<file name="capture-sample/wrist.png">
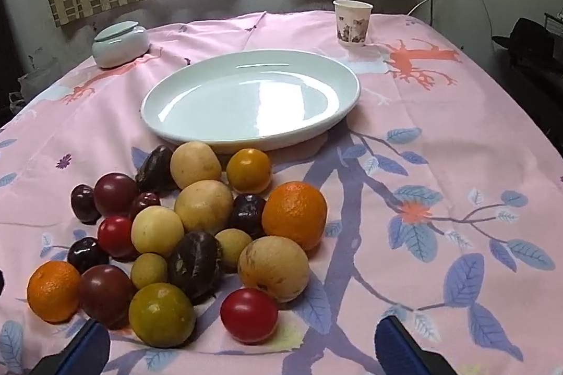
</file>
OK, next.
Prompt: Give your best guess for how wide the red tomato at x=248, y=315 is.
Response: That'd be about 0.032 m.

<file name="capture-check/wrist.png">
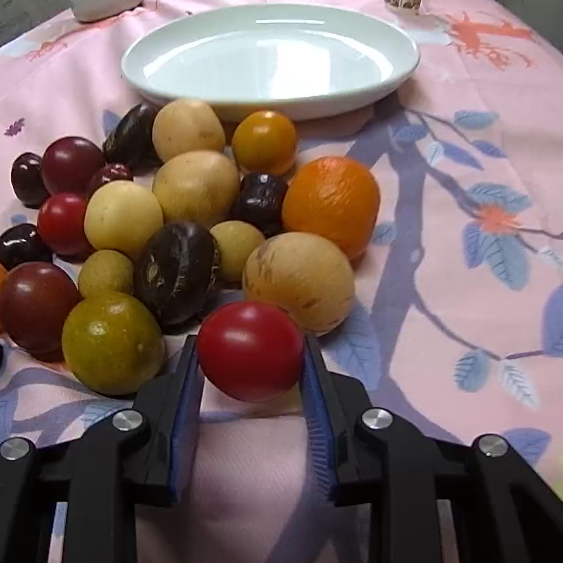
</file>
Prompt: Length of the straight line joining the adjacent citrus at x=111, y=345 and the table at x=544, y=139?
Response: Around 0.306 m, point to point.

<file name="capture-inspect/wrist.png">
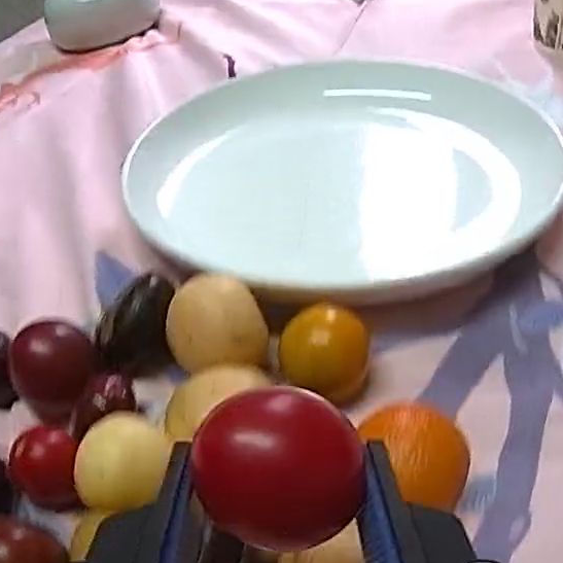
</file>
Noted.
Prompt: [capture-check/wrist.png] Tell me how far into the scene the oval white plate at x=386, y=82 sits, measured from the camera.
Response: Estimated at 0.227 m.

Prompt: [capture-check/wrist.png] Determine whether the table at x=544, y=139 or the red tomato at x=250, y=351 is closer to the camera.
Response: It's the red tomato.

